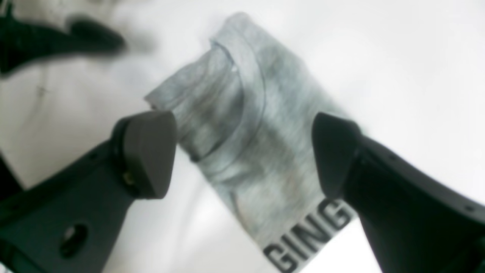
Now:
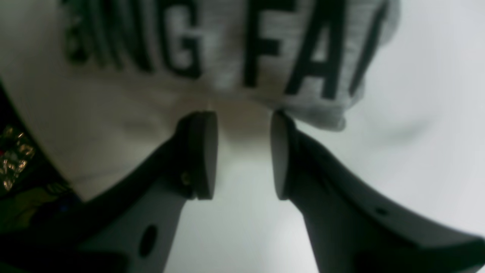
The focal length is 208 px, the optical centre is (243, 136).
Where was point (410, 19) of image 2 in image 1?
[209, 72]
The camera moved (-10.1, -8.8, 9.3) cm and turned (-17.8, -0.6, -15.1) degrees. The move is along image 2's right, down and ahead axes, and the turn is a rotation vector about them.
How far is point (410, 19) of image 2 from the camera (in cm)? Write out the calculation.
Match in image 1: (209, 72)
Lens distortion: small
With the camera's turn undone = (209, 72) rotated by (17.8, 0.6, 15.1) degrees = (236, -16)
Parallax in x = 236 - 410 = -174 px
Pixels from centre = 236 - 243 = -7 px
Depth = (focal length × move right - pixels from centre × move ahead) / parallax = (208 × (-10.1) - (-7) × 9.3) / (-174) = (-2100.8 - (-65.1)) / (-174) = -2035.7 / (-174) = 11.7 cm
